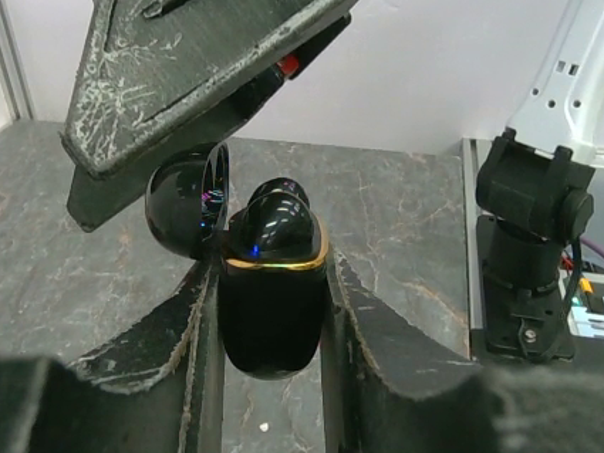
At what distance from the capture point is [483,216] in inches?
24.61

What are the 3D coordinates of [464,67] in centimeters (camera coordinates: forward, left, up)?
(74.1, -21.7, 21.4)

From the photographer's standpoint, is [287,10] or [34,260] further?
[34,260]

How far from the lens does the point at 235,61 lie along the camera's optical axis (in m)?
0.119

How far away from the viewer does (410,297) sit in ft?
1.764

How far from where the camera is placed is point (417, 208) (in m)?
0.664

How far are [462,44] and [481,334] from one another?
0.408m

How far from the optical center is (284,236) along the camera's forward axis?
0.375 ft

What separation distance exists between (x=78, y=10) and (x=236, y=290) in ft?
2.759

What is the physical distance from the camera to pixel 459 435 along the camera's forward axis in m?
0.045

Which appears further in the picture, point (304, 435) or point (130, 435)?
point (304, 435)

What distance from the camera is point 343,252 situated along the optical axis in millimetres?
594

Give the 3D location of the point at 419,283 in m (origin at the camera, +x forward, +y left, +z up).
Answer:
(0.553, -0.115, -0.055)

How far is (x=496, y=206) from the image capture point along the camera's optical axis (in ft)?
1.567

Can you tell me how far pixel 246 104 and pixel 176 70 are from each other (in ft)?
0.342

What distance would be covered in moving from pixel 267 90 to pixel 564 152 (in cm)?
31.3

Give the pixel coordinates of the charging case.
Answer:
[273,323]

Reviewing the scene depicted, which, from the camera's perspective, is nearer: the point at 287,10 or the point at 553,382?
the point at 553,382
